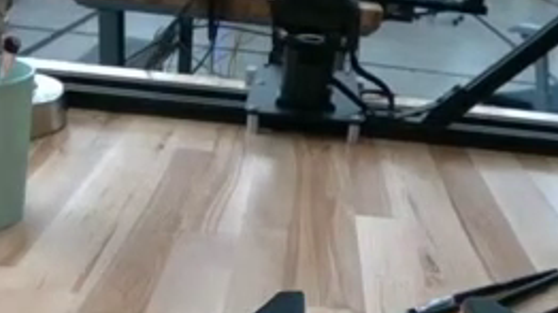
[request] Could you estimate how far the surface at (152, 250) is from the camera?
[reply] 489 mm
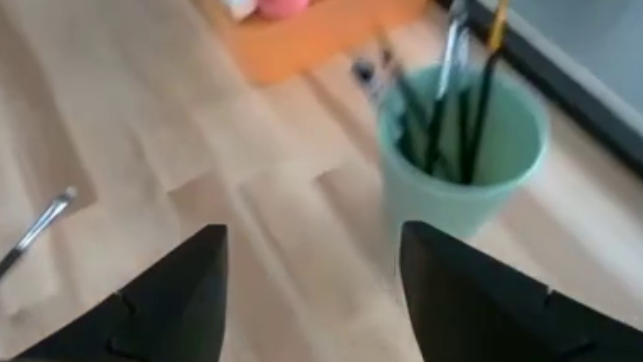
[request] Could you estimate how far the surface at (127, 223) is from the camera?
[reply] 366 mm
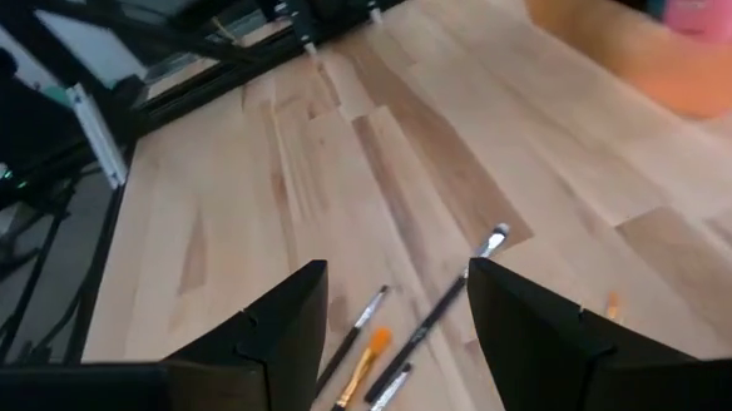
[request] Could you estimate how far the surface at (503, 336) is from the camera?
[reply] 85 mm
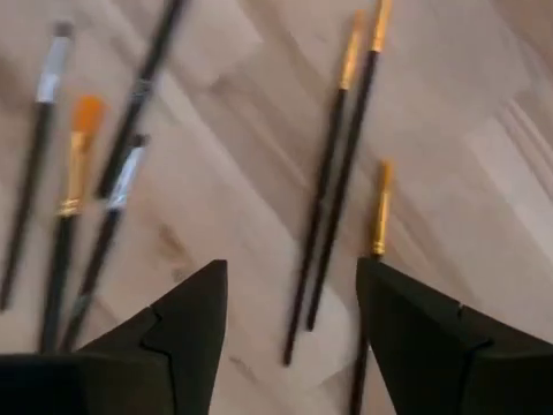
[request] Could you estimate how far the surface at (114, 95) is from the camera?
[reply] 171 mm
